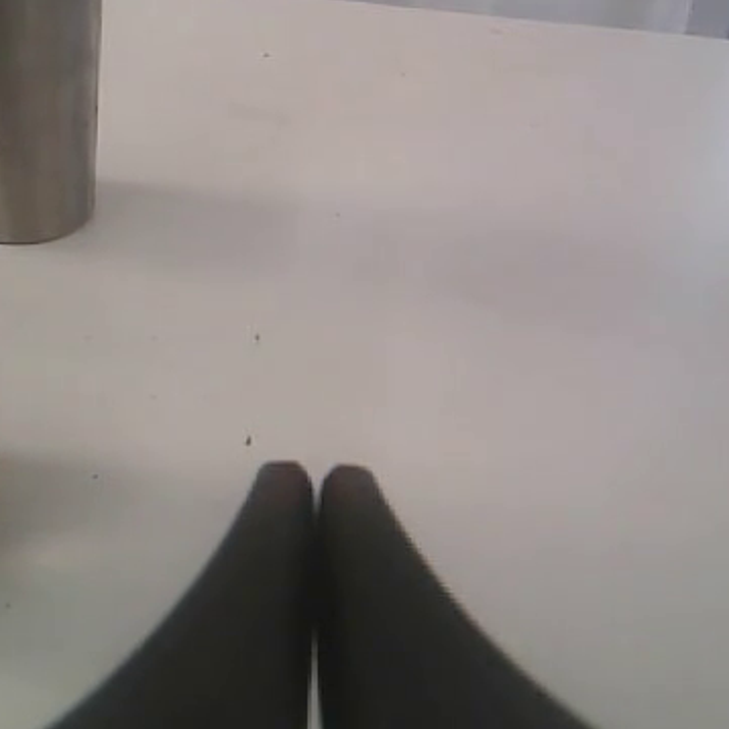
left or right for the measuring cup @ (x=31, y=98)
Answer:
left
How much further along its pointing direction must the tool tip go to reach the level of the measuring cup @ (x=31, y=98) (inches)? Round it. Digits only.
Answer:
12
